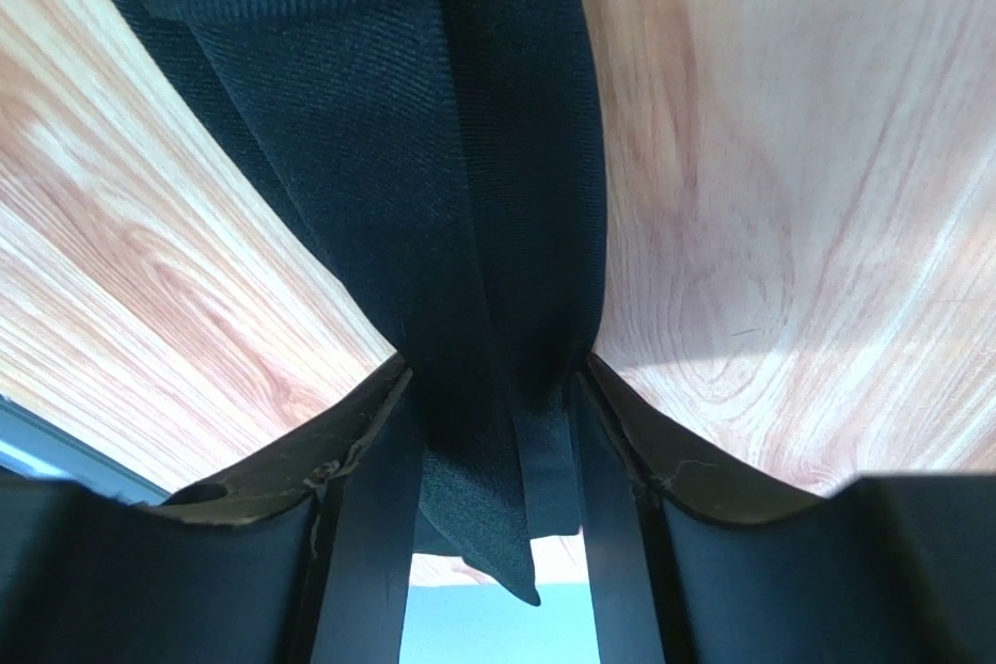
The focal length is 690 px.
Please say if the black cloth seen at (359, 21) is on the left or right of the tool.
left
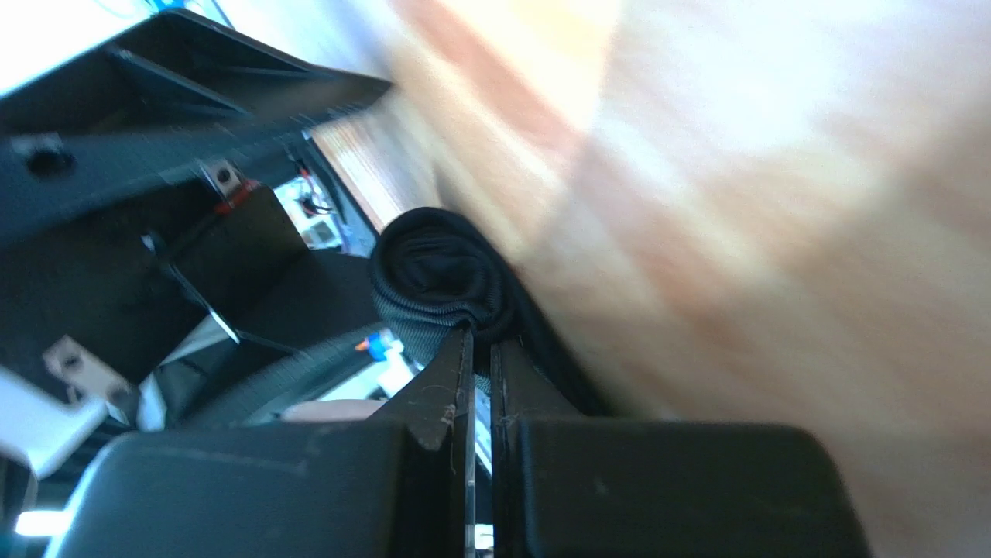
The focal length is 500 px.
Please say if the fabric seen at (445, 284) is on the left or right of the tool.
left
